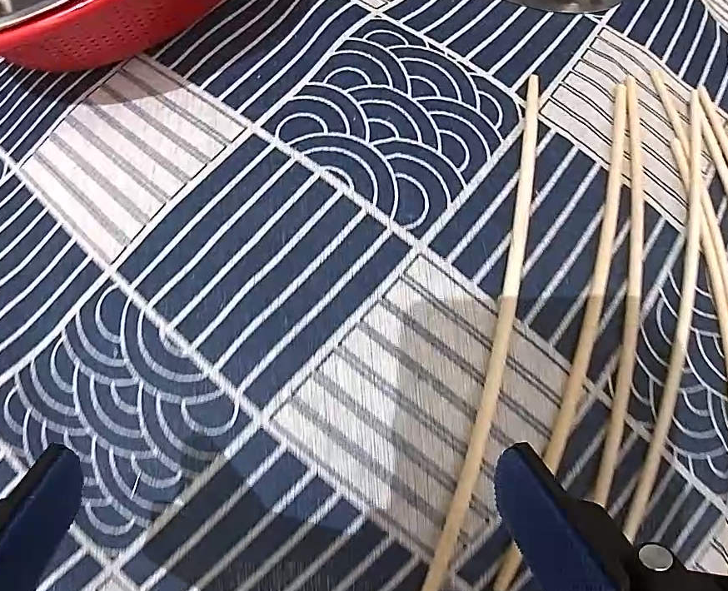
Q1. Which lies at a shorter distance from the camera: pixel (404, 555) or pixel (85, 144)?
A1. Pixel (404, 555).

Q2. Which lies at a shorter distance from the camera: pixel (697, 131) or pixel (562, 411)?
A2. Pixel (562, 411).

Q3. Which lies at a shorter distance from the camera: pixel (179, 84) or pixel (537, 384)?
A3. Pixel (537, 384).

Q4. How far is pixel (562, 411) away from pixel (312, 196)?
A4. Approx. 10.8 cm.

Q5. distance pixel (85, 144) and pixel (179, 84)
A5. Approx. 4.6 cm.

